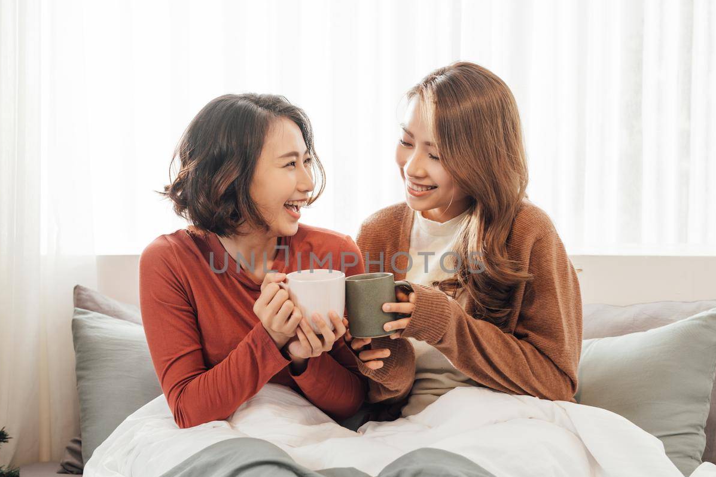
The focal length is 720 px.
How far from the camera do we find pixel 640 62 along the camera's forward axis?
7.00 feet

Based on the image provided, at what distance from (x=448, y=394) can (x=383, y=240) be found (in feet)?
1.34

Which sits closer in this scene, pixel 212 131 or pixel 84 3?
pixel 212 131

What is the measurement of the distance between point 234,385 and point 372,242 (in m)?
0.51

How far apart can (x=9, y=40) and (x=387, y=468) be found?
1580 millimetres

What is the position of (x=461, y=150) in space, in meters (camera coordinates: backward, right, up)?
(-1.44, 0.21, 0.18)

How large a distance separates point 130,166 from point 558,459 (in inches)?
57.7

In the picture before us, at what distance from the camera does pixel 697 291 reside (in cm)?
210

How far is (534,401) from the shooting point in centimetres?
142

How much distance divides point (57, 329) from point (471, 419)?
4.20ft

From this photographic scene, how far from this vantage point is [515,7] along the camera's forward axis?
7.01ft

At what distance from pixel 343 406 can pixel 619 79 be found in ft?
4.27

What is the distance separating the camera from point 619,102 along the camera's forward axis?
214cm

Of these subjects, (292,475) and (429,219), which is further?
(429,219)

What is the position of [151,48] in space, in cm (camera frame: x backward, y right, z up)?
(-212, -61, 56)

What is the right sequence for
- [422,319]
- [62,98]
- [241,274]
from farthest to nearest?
[62,98] → [241,274] → [422,319]

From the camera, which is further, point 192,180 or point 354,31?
point 354,31

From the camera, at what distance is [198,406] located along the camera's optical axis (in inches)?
53.7

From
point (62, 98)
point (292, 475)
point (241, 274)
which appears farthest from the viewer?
point (62, 98)

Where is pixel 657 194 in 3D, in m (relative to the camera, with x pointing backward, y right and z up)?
(-2.15, 0.88, 0.13)

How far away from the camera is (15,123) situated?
6.49 ft

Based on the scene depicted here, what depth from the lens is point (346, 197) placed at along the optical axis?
85.6 inches

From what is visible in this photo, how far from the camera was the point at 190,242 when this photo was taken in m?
1.55
